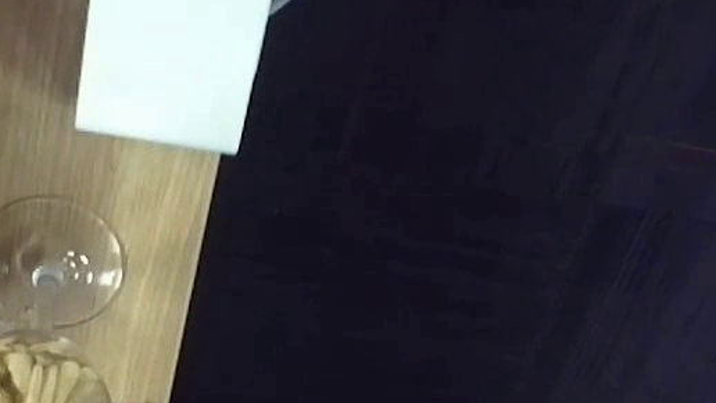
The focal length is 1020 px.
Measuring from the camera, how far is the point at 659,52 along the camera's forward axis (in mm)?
1484

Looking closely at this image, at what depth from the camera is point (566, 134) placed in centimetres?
151.1

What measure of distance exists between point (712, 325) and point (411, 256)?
0.544m

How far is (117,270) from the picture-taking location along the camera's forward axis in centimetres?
55.8

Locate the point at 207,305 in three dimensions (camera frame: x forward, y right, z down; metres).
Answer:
(1.505, -0.226, 0.154)

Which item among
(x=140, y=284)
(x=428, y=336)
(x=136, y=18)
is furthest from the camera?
(x=428, y=336)

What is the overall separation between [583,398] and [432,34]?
71.1 cm

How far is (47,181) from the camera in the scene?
1.743ft

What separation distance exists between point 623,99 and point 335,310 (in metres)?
0.511

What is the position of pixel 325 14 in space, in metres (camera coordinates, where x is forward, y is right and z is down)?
(1.354, -0.045, -0.238)

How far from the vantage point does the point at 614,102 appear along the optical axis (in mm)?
1505

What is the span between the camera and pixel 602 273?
163.6 cm

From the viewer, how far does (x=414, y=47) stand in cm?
140.1

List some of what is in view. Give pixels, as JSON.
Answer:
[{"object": "glass", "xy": [20, 396]}]

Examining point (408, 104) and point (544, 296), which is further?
point (544, 296)

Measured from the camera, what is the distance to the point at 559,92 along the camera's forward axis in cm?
148.0

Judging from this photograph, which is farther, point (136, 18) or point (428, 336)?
point (428, 336)
